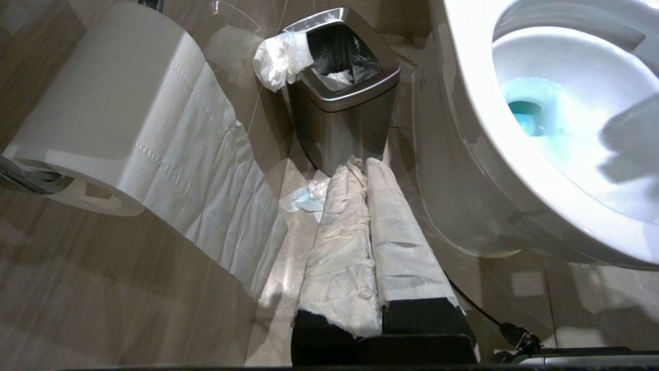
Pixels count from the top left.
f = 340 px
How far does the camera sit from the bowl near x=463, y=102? 17.3 in
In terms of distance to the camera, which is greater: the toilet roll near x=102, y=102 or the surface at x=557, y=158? the surface at x=557, y=158
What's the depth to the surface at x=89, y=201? 7.2 in
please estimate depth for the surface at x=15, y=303 8.1 in
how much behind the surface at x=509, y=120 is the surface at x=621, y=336 10.3 in
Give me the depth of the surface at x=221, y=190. 10.1 in
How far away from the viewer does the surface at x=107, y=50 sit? 6.8 in
